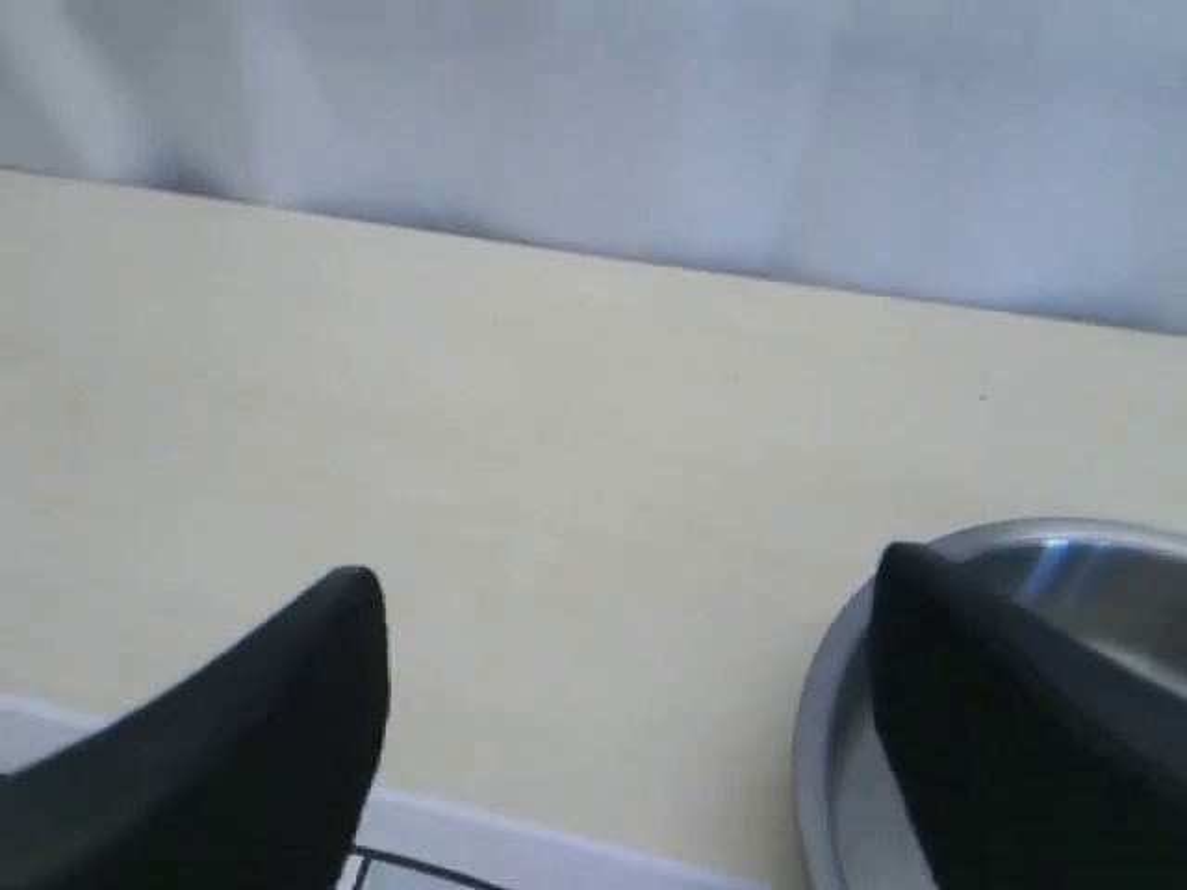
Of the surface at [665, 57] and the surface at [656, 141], the surface at [656, 141] is lower.
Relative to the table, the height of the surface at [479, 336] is 0.0 inches.
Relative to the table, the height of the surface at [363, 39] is 3.8 inches.
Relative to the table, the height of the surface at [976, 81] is 4.2 inches.
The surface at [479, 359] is 0.0 inches above the table.
